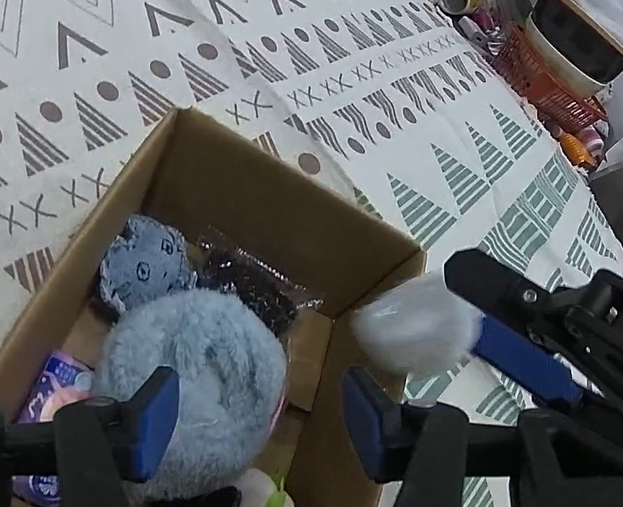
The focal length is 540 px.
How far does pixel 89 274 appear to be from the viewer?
0.797 feet

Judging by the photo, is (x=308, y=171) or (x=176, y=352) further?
(x=308, y=171)

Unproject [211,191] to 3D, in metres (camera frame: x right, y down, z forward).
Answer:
(-0.055, -0.034, 0.291)

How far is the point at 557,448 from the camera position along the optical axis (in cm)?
8.7

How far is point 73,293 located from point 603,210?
113.2 cm

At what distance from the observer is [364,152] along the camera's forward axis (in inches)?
17.84

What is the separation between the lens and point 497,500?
1.139ft

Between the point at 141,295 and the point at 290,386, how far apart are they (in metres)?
0.100

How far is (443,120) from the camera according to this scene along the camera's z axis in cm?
53.5

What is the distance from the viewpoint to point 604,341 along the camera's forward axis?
0.402ft

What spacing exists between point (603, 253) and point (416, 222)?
12.59 inches

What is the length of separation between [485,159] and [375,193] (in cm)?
18.0

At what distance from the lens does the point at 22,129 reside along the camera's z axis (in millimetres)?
297

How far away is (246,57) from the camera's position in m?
0.397

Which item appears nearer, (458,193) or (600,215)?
(458,193)

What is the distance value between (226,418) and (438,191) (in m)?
0.340

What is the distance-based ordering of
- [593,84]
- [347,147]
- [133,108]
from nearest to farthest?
1. [133,108]
2. [347,147]
3. [593,84]

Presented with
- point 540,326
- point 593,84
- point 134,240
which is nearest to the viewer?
point 540,326

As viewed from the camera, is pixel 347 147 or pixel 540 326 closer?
pixel 540 326

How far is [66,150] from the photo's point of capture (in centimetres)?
30.9

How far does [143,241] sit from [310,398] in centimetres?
13.0

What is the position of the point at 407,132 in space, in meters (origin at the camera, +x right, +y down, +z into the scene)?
(0.092, -0.114, 0.497)

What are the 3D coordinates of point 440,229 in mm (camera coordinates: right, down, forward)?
(112, -21, 456)
